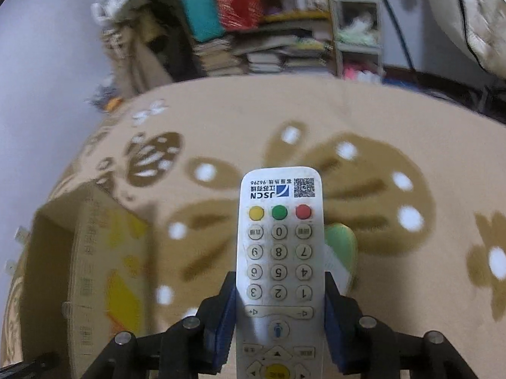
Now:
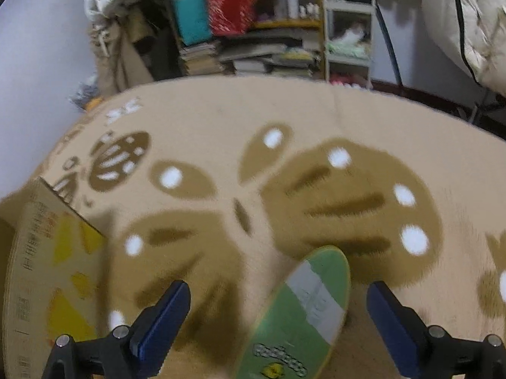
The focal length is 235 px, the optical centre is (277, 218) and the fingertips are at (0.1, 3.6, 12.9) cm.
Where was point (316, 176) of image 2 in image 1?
[327, 166]
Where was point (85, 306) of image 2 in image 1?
[135, 283]
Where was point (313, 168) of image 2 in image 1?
[325, 160]
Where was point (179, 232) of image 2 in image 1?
[217, 217]
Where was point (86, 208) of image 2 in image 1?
[128, 202]
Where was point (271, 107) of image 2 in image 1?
[286, 105]
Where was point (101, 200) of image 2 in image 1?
[141, 194]
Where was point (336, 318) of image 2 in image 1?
[345, 281]
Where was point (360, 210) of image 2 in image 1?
[363, 194]
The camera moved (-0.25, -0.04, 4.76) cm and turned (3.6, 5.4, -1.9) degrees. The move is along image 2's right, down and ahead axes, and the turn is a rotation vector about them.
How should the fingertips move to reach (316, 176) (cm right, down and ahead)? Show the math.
Match in image 1: (327, 166)
Lens distortion: too large to triangulate
Depth ≈ 21.4 cm
Right of the camera ≈ 3.6 cm
Down from the camera ≈ -4.0 cm
Offset = (right, down, depth) − fingertips = (3.6, -4.0, 21.4) − (0.1, 3.6, 12.9) = (3.5, -7.6, 8.5) cm
Between the fingers? no
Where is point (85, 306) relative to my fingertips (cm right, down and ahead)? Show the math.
Match in image 1: (135, 283)
Lens distortion: too large to triangulate
Depth ≈ 14.7 cm
Right of the camera ≈ -17.4 cm
Down from the camera ≈ 8.0 cm
Offset = (right, down, depth) − fingertips = (-17.4, 8.0, 14.7) − (0.1, 3.6, 12.9) = (-17.5, 4.4, 1.8) cm
Between the fingers? no
